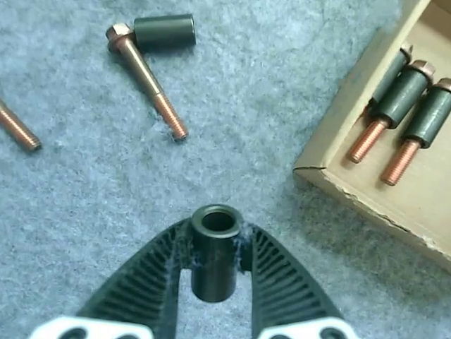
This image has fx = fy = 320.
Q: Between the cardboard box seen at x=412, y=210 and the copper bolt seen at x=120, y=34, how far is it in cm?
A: 21.1cm
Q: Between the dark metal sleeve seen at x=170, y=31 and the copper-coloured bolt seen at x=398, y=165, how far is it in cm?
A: 16.1cm
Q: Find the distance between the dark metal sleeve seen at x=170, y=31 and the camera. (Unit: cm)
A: 18.6cm
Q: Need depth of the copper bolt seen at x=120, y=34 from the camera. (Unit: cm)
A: 18.2cm
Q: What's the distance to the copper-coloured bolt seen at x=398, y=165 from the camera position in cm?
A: 19.9cm
